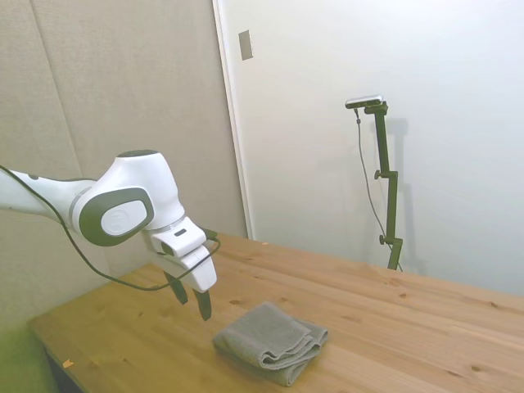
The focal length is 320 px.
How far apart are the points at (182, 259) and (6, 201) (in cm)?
27.3
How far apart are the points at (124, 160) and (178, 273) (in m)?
0.234
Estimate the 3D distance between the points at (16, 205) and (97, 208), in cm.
13.5
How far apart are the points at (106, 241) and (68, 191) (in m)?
0.129
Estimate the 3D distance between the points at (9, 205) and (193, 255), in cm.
28.6
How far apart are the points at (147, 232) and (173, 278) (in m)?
0.159
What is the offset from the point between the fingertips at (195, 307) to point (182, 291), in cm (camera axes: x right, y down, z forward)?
-3.1, -2.7, 2.1
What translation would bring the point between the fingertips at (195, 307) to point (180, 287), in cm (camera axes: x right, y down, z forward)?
-3.5, -3.7, 1.6
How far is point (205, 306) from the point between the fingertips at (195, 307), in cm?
5.8
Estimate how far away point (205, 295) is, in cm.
62.9
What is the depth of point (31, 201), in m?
0.508
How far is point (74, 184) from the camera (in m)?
0.556
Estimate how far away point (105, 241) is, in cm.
48.9
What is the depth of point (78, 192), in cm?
52.2
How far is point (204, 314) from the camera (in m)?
0.642
